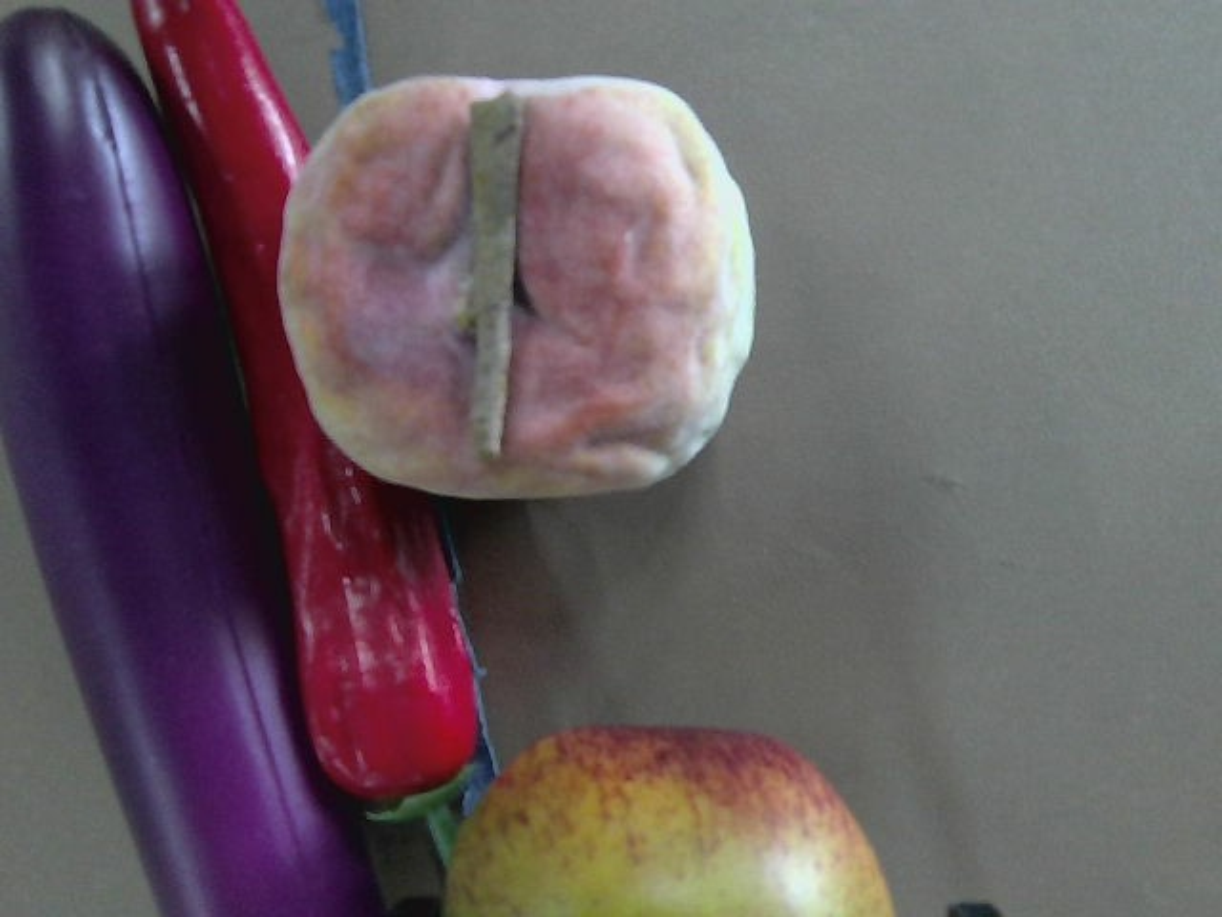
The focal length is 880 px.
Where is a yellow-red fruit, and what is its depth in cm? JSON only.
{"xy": [669, 831], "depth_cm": 13.0}
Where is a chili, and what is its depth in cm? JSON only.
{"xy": [327, 537], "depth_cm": 16.5}
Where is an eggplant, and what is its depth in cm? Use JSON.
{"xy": [115, 575], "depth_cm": 15.3}
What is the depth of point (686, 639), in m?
0.187
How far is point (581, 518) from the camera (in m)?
0.189
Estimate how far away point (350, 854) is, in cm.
16.6
